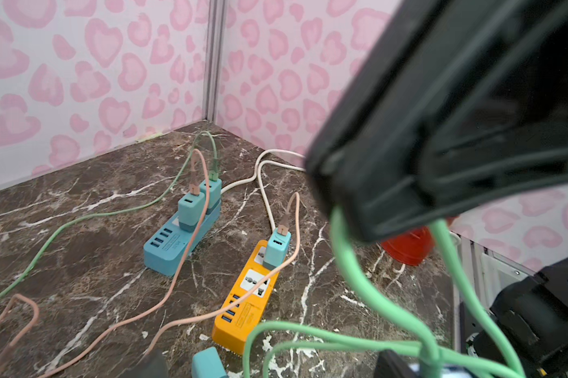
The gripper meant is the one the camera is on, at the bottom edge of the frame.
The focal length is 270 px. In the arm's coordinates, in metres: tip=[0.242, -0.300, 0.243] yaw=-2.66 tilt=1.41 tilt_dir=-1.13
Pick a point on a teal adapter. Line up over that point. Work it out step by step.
Teal adapter: pixel (278, 244)
Spot straight below the gripper: (271, 362)
Offset right in the picture ≈ 0.045 m
Offset up in the picture ≈ 0.229 m
Picture right, in the arm's axes = (cos(yaw), sin(yaw)) = (cos(-2.66), sin(-2.66)) = (-0.886, -0.463)
Picture up, in the arm's axes = (-sin(yaw), cos(yaw)) = (0.463, -0.886)
Move = offset right × picture right + offset up × picture up = 0.045 × (-0.886, -0.463) + 0.229 × (0.463, -0.886) = (0.066, -0.224) m
Target = tip + move = (0.242, -0.300) + (0.066, -0.224) = (0.308, -0.524) m
Distance to move = √(0.066² + (-0.224)²) = 0.234 m
Lined up already (within 0.02 m)? 0.234 ≥ 0.02, so no
